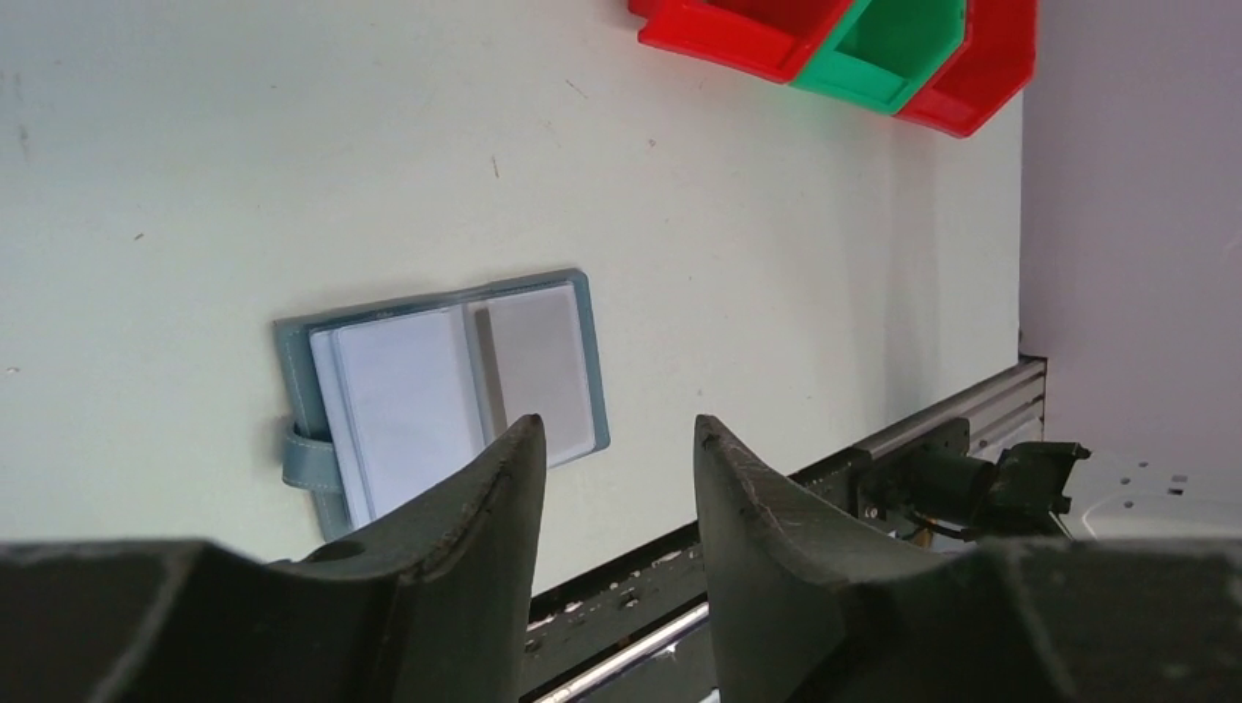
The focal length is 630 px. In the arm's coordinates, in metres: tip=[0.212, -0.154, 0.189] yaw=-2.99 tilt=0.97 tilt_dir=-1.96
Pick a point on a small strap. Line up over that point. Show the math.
Small strap: at (312, 472)
Spot straight below the gripper: (393, 365)
Gap right in the image ≈ -0.037 m
Gap up in the image ≈ -0.043 m
Image right, in the arm's axes = (cos(yaw), sin(yaw)) = (cos(-2.99), sin(-2.99)) = (-0.989, -0.151)
Image up, in the arm's axes = (-sin(yaw), cos(yaw)) = (0.151, -0.989)
Move = gap right * image right + gap up * image up = -0.037 * (-0.989, -0.151) + (-0.043) * (0.151, -0.989) = (0.030, 0.048) m
Goal = tip + move = (0.212, -0.154) + (0.030, 0.048) = (0.242, -0.106) m
Distance to move = sqrt(0.030^2 + 0.048^2) = 0.057 m
Already lined up (within 0.02 m)? 0.057 >= 0.02, so no
